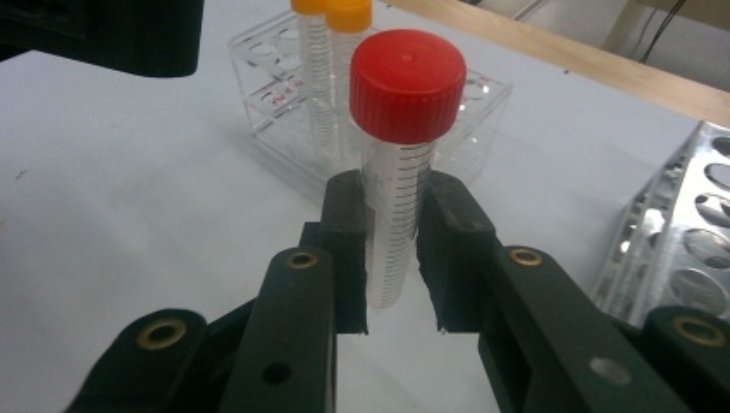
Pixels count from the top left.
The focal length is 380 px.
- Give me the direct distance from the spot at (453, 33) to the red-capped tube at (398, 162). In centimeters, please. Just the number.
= 36.1
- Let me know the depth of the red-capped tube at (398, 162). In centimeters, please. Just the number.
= 7.2
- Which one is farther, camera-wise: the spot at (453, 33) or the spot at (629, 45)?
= spot at (629, 45)
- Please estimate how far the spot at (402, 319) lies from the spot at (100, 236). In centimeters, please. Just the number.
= 18.8
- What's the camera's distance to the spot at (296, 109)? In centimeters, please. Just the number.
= 24.0
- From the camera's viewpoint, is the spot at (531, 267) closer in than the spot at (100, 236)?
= yes
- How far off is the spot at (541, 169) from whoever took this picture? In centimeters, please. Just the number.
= 27.0
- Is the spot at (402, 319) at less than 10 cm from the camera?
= no
